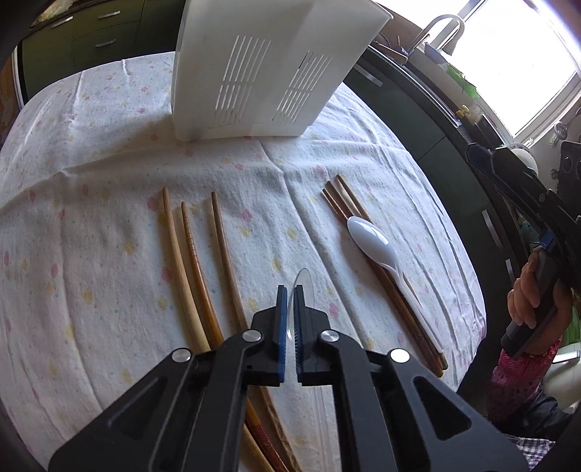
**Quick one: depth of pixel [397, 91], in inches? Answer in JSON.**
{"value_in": 19.5}

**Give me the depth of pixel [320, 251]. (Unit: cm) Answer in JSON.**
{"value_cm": 16.7}

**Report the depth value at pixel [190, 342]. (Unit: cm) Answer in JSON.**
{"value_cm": 10.6}

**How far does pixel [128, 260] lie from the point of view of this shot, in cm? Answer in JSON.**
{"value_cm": 10.8}

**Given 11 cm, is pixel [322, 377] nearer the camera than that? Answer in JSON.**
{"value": true}

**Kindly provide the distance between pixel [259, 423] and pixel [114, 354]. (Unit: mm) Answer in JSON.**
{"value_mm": 92}

